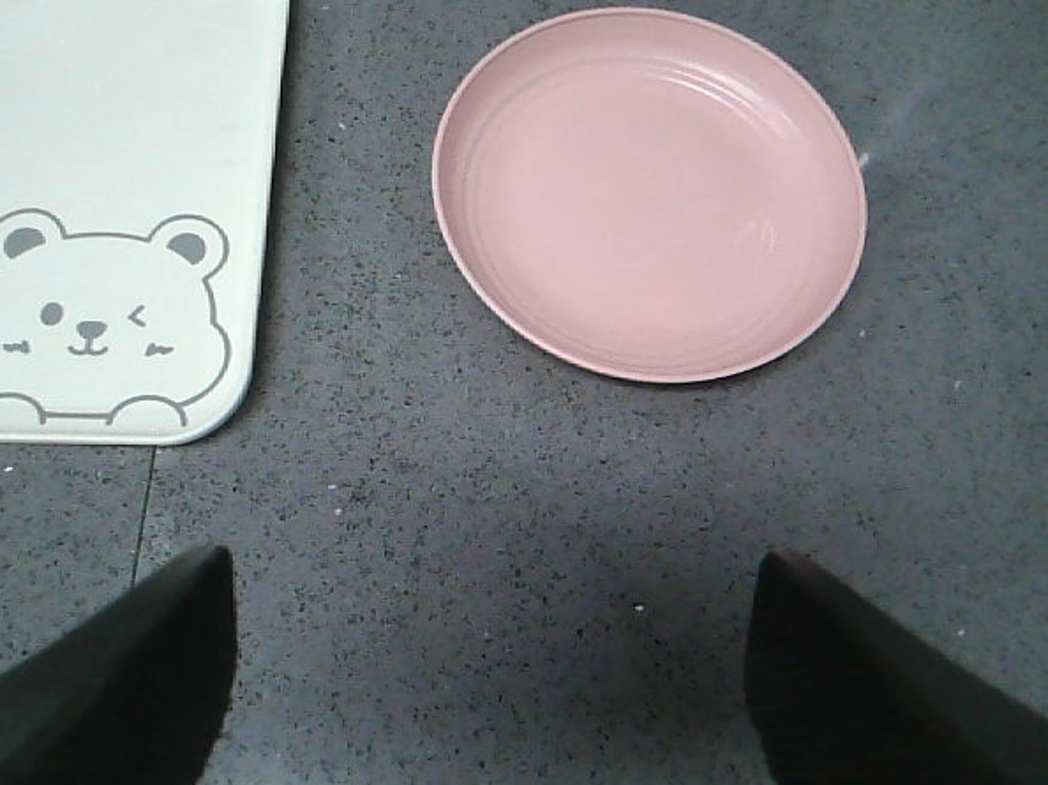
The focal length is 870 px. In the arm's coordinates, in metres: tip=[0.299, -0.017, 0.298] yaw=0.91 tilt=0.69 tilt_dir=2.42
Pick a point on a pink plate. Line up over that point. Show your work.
Pink plate: pixel (651, 194)
Where the gripper would land: (454, 662)
Offset right in the image ≈ 0.090 m
Offset up in the image ≈ 0.220 m
Image right, in the arm's axes = (cos(yaw), sin(yaw)) = (cos(0.91), sin(0.91)) = (0.614, 0.790)
Image up, in the arm's axes = (-sin(yaw), cos(yaw)) = (-0.790, 0.614)
Move = offset right × image right + offset up × image up = 0.090 × (0.614, 0.790) + 0.220 × (-0.790, 0.614) = (-0.119, 0.206) m
New position = tip + move = (0.299, -0.017) + (-0.119, 0.206) = (0.180, 0.189) m
Distance to move = √((-0.119)² + 0.206²) = 0.238 m
Lined up before moving (within 0.02 m)? 0.238 ≥ 0.02, so no
